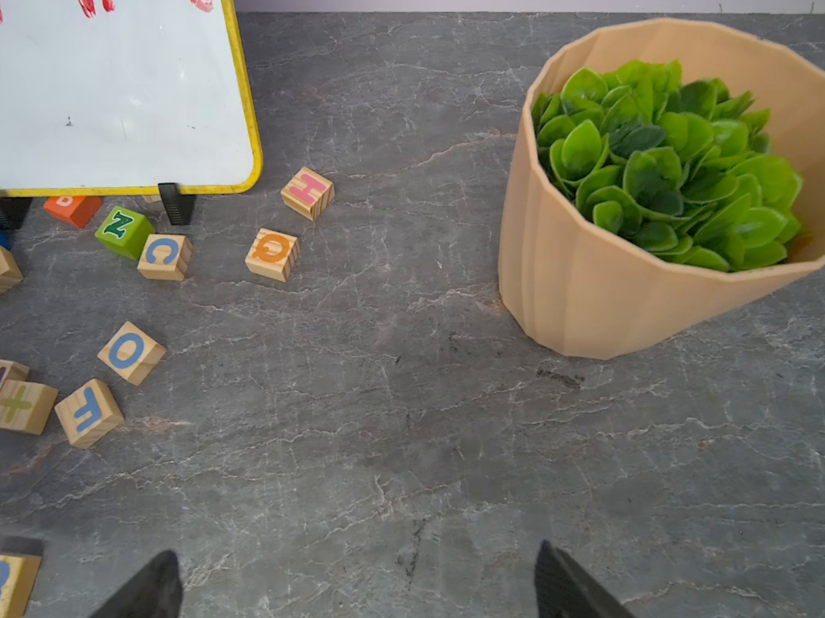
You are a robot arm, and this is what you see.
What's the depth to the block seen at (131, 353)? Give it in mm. Approximately 277mm
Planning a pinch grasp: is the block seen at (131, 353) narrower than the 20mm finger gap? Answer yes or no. No
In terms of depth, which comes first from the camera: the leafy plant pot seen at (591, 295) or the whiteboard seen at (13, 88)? The leafy plant pot
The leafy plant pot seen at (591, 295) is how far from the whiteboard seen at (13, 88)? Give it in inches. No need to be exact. Approximately 15in
